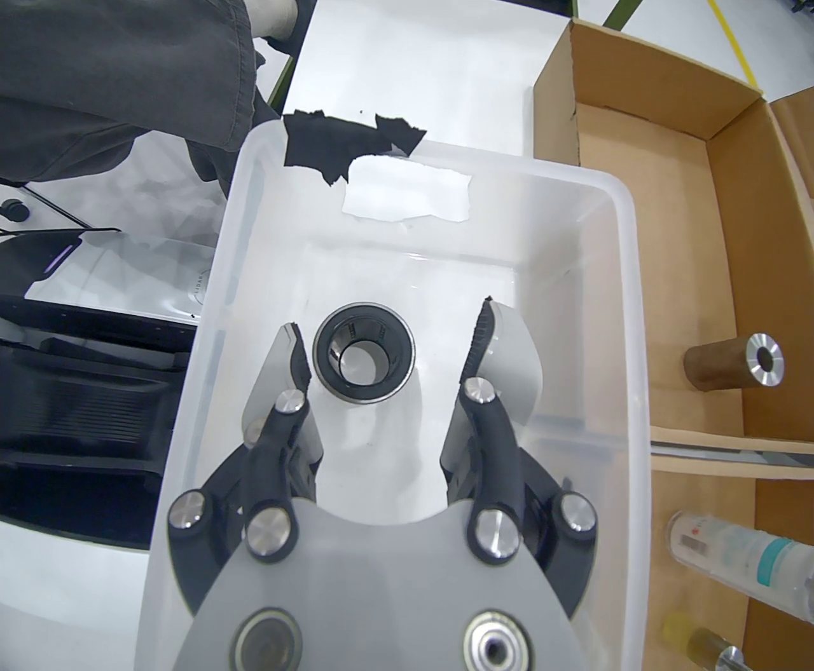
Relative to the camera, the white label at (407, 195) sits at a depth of 18.0 cm.
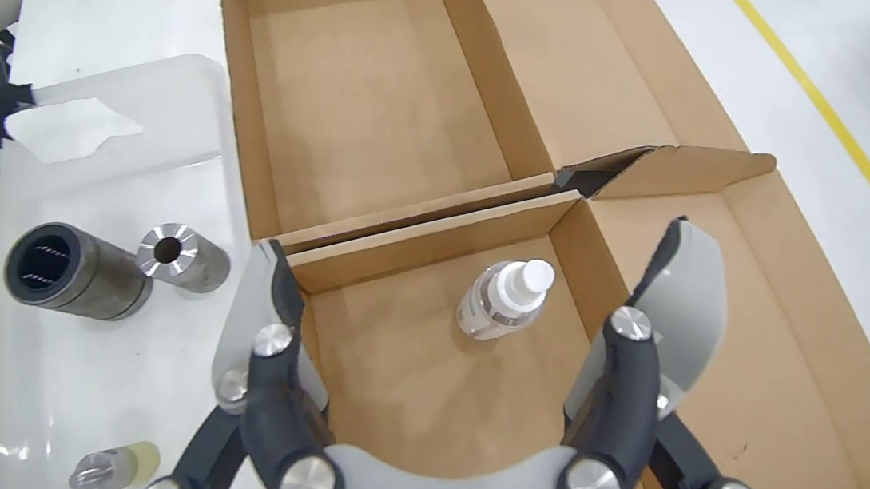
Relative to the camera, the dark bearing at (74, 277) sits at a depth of 21.2 cm.
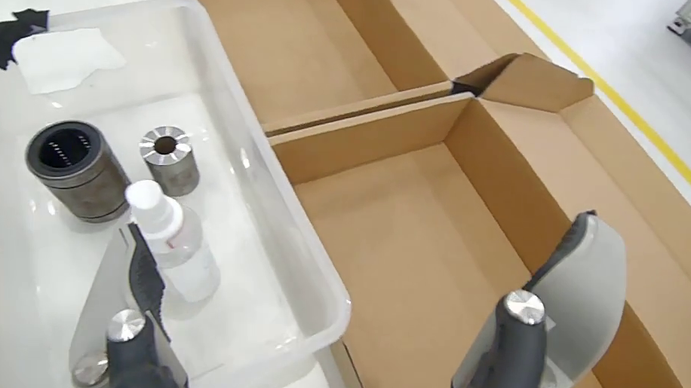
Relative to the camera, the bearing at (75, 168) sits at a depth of 24.3 cm.
